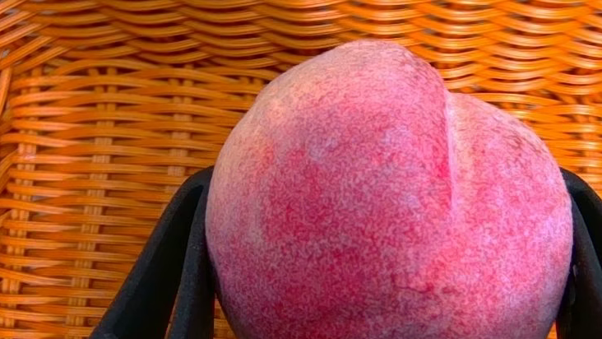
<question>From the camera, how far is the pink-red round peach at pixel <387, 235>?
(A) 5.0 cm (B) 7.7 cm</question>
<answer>B</answer>
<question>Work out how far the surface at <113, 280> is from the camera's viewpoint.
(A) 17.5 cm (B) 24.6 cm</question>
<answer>A</answer>
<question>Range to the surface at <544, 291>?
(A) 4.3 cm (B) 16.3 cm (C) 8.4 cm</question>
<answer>C</answer>
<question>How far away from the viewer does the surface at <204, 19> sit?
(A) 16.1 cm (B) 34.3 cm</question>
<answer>A</answer>
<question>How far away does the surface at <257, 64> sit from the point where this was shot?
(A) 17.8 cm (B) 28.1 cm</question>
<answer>A</answer>
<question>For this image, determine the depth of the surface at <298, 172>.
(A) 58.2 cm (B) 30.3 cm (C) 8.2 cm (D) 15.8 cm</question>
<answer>C</answer>
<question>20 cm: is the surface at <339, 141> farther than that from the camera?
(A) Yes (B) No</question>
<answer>B</answer>
